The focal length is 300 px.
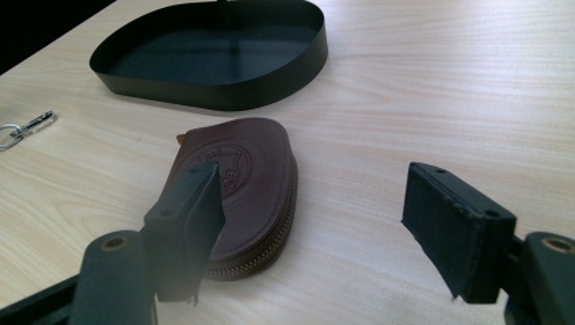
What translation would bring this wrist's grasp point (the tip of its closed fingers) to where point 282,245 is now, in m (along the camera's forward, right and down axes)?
(0.051, -0.011, 0.038)

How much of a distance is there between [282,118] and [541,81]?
186mm

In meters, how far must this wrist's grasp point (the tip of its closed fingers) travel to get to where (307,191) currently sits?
0.079

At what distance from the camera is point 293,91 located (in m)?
0.258

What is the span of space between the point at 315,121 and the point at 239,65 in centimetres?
12.6

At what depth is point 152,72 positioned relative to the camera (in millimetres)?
349

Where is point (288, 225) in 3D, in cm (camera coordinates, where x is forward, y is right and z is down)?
(16.4, 0.1, 3.5)

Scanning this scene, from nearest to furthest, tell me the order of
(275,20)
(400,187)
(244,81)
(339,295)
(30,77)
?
(339,295), (400,187), (244,81), (275,20), (30,77)

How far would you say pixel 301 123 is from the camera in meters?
0.233

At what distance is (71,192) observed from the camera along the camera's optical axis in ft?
0.802

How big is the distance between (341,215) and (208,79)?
21.1cm

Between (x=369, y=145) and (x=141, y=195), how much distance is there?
0.565 ft

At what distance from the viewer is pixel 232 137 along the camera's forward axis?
20.0cm

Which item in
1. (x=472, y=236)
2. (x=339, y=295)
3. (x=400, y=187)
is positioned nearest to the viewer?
(x=472, y=236)

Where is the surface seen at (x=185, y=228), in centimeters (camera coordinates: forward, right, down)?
(7.1, -2.4, 1.6)

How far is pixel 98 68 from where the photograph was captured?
34.9cm

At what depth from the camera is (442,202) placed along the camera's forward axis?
0.079 meters

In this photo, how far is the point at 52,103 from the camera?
0.364 metres

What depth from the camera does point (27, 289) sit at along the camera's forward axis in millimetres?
192

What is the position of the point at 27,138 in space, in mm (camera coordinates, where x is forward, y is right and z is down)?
(320, -283, -27)

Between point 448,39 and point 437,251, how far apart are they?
0.791 ft

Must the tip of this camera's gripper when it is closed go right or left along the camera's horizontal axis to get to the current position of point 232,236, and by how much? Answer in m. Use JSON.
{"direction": "left", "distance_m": 0.036}

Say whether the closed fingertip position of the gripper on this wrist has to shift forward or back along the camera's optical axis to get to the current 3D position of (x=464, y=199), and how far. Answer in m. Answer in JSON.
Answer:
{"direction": "back", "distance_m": 0.039}

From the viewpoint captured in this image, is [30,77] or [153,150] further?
[30,77]

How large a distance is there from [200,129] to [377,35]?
195 millimetres

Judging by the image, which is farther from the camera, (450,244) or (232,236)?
(232,236)

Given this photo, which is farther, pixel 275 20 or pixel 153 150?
pixel 275 20
